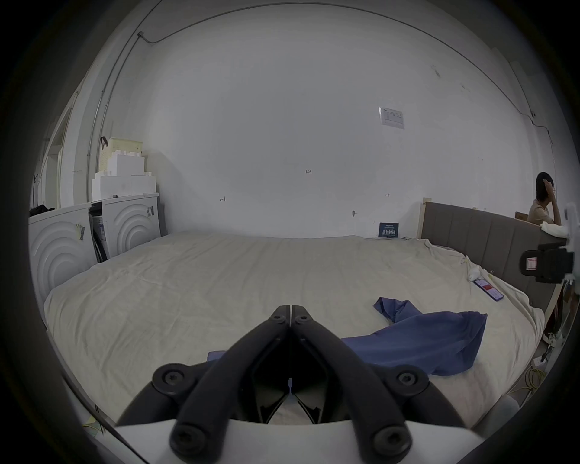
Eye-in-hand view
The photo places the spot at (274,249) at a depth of 0.921 m.
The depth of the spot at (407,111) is 0.956 m.
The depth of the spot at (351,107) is 1.006 m.
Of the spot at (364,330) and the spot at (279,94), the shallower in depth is the spot at (364,330).
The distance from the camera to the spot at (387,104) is 0.963 m.
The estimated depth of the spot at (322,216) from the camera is 1.207 m.
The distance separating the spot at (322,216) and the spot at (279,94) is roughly 0.998 m.
